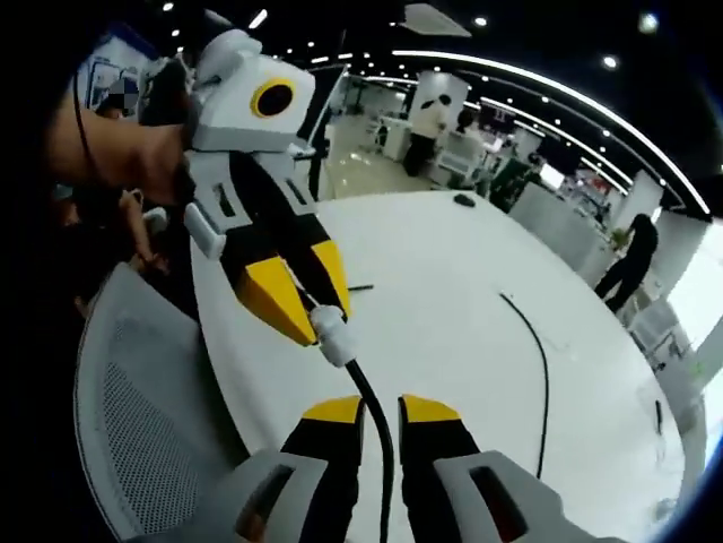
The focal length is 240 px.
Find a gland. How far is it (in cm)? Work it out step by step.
Location: (330, 335)
Endpoints: (323, 305), (343, 366)
Size in pixels = sqrt((343 - 323)**2 + (366 - 305)**2) = 64 px
Real size ~ 3.4 cm
Depth = focal length * real size / size in pixels = 240 * 3.4 / 64 = 12.8 cm
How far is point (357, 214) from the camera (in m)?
0.630
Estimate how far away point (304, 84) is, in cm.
10.9
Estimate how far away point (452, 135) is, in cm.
245.2
